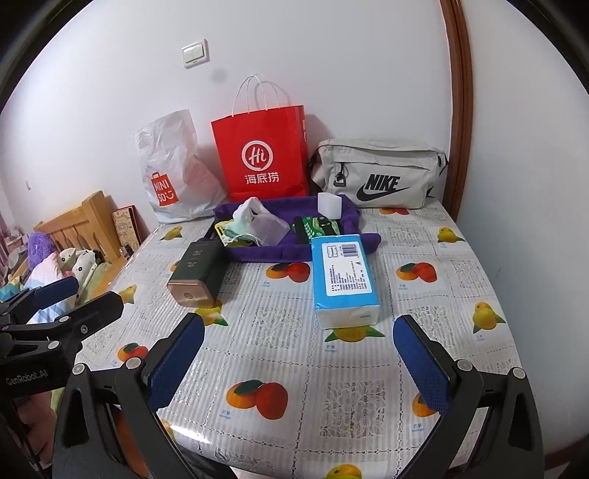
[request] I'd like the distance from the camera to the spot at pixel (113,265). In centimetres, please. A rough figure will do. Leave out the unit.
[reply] 81
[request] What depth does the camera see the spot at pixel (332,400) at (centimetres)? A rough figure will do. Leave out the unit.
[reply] 24
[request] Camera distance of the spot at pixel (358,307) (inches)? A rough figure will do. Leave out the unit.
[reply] 11
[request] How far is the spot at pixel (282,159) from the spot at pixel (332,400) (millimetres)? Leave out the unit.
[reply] 529
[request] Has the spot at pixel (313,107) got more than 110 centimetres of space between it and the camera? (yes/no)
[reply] No.
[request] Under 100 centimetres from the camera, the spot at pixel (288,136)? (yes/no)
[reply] Yes.
